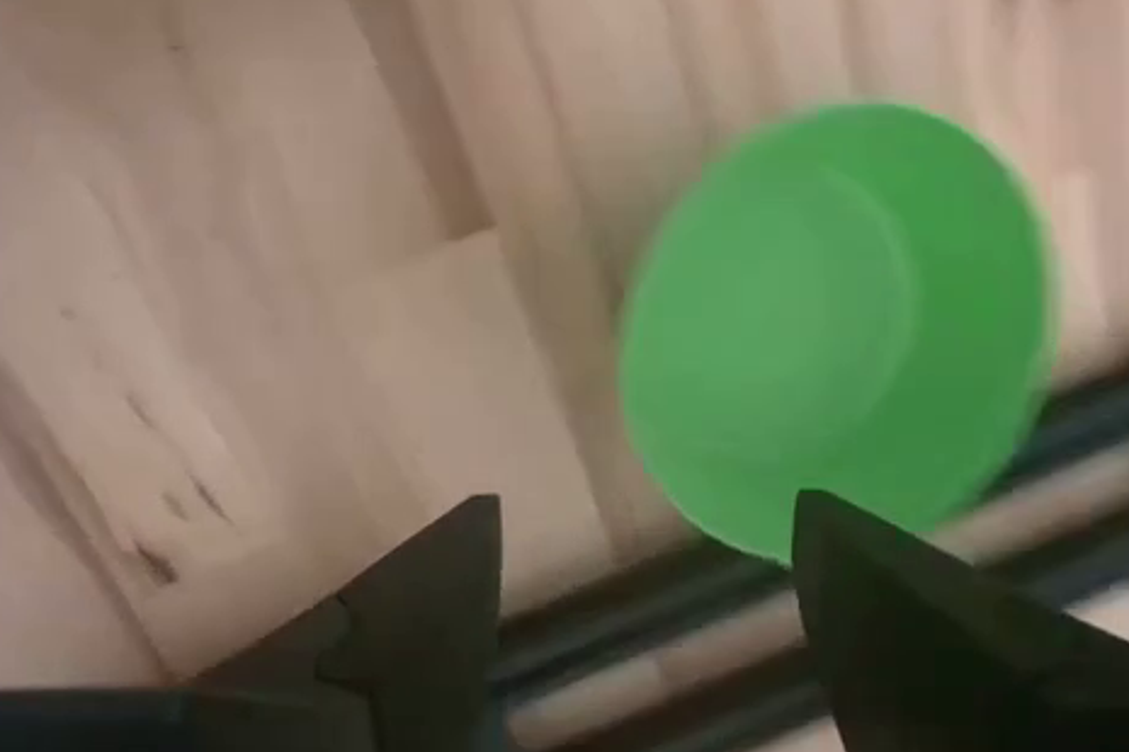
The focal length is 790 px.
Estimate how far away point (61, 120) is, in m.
0.19
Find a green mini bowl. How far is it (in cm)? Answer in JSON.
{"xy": [836, 360], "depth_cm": 24.9}
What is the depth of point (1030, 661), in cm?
6.3
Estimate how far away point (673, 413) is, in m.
0.24
